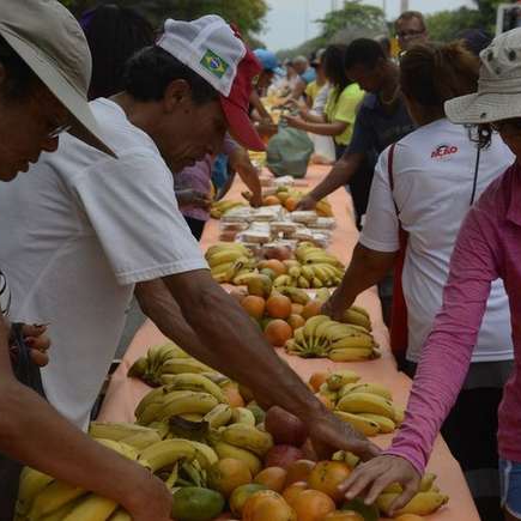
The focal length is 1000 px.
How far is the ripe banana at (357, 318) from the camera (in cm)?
421.1
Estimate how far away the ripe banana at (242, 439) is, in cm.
274.0
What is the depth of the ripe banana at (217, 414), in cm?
289.3
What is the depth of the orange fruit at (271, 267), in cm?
515.2
